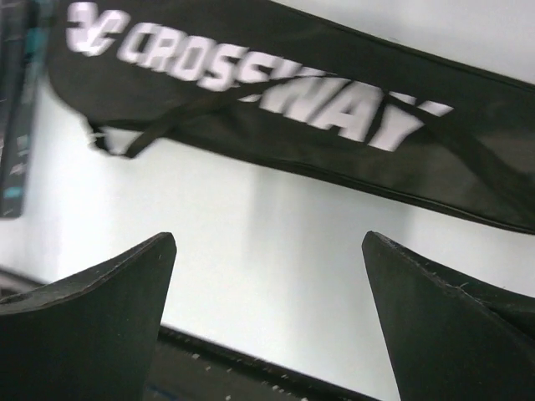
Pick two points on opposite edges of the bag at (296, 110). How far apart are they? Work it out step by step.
Physical size ~ 15.3 cm
Edges: (285, 171), (315, 17)
Apparent size = sqrt((315 - 285)**2 + (171 - 17)**2) = 157 px
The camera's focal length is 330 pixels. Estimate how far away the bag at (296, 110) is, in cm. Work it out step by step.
Distance from the camera = focal length * physical size / apparent size = 330 * 15.3 / 157 = 32.2 cm
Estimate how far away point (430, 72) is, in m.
0.262
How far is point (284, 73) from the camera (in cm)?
31.2
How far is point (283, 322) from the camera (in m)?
0.332
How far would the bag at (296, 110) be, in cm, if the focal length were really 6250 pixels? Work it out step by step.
Distance from the camera = focal length * physical size / apparent size = 6250 * 15.3 / 157 = 609.1 cm
